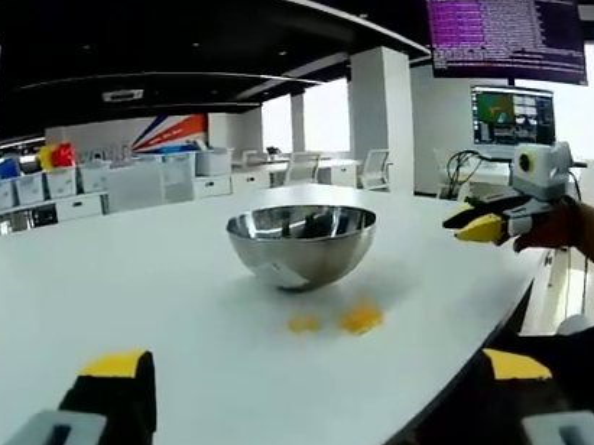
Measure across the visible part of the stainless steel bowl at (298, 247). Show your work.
Physical size ≈ 15.5 cm
Edges: (234, 247), (367, 247)
Size in pixels = 367 - 234 = 133 px
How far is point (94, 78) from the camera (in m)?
3.96
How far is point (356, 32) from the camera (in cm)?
400.6
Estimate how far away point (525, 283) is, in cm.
35.3
